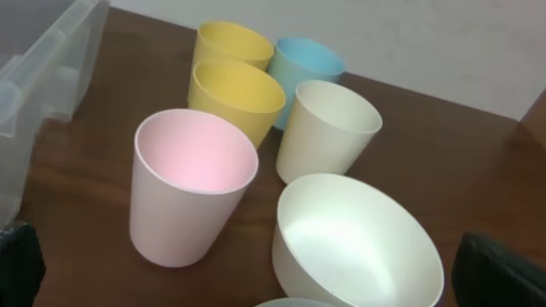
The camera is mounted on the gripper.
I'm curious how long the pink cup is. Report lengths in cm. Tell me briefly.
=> Looks like 9.9 cm.
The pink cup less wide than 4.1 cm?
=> No
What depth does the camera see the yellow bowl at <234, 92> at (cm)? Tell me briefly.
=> Depth: 37.1 cm.
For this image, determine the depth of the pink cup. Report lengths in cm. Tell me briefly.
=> 30.5 cm or so.
